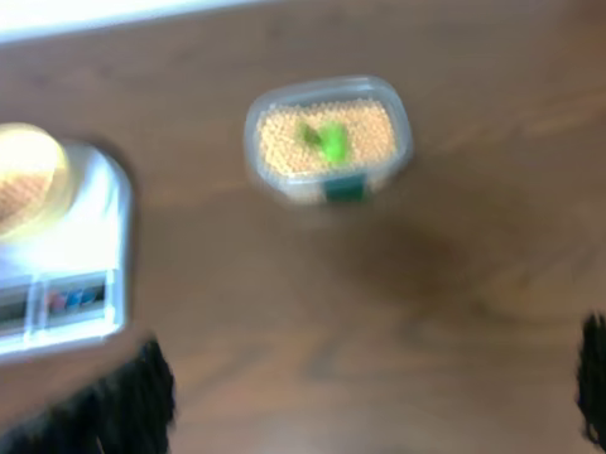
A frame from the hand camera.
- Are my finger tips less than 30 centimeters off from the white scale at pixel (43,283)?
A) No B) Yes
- A
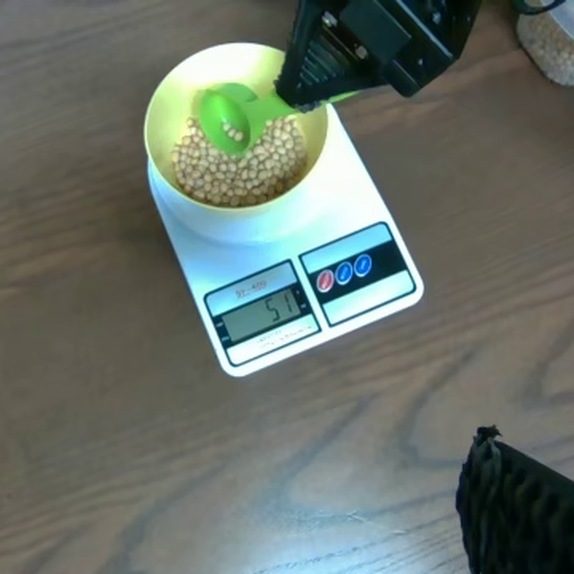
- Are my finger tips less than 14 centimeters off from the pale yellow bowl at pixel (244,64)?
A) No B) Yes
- A
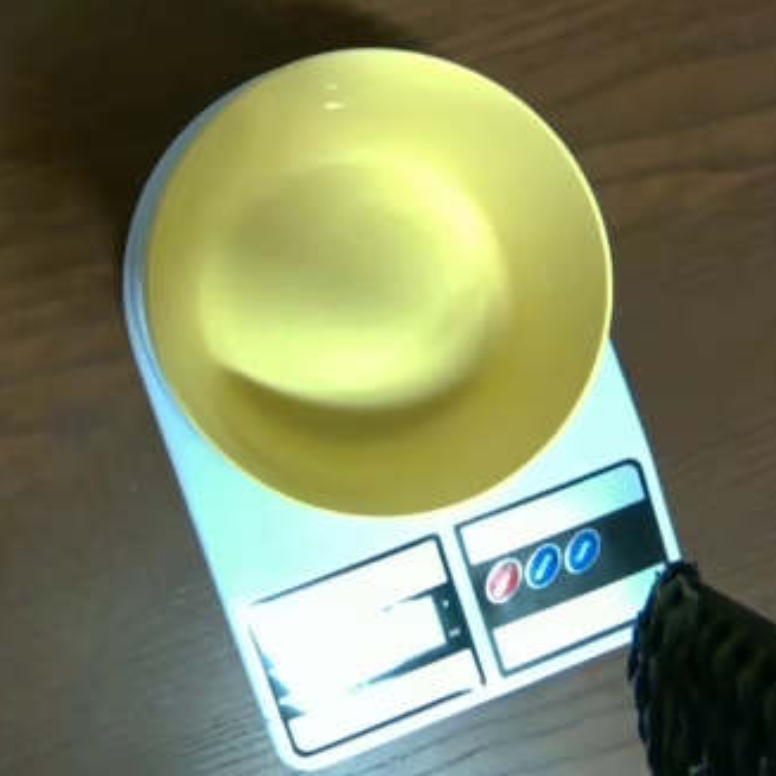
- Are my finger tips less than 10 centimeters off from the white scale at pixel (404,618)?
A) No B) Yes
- A
